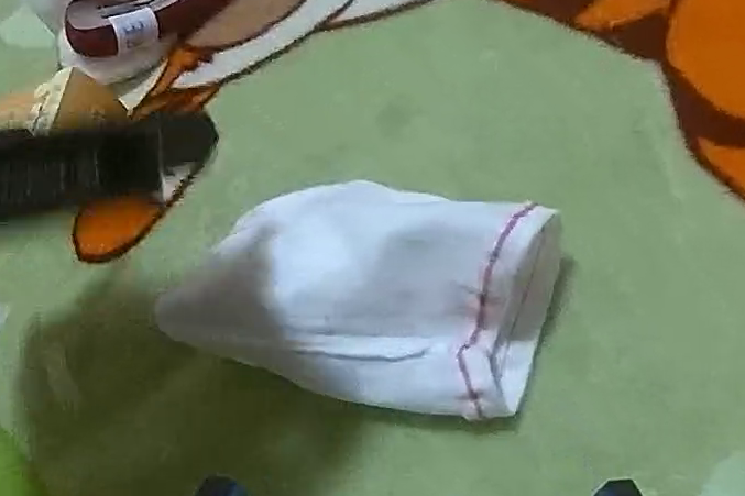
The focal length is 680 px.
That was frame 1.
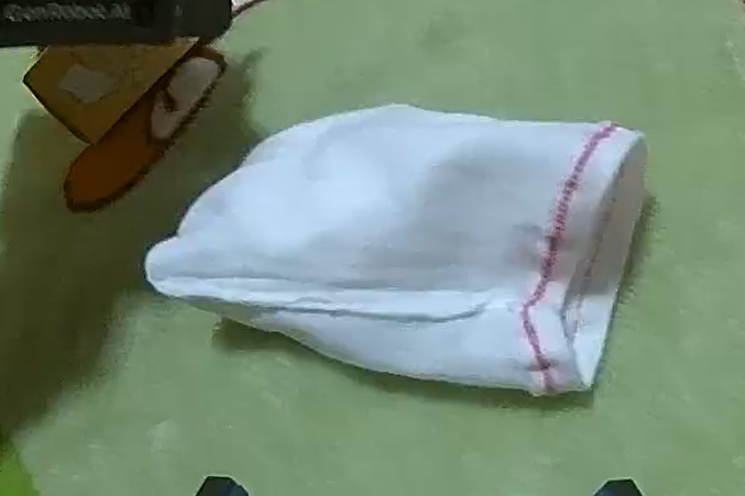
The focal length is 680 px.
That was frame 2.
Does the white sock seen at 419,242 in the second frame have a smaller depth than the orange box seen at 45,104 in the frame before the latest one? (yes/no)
yes

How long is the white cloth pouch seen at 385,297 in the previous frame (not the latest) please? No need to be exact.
0.12 m

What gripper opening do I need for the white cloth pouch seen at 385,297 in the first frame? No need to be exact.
0.07 m

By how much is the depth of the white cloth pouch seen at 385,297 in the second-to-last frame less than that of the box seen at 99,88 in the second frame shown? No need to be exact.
0.04 m

